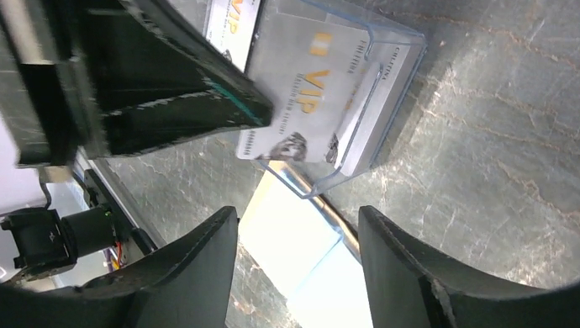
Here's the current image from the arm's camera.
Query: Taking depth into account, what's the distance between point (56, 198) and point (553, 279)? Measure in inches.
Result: 30.0 in
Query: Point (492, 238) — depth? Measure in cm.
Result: 19.3 cm
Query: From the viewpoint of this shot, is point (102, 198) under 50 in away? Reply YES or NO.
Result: YES
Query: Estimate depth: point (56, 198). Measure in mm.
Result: 684 mm
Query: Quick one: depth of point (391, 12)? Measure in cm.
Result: 20.7 cm
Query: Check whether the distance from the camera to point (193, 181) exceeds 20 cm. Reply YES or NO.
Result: YES
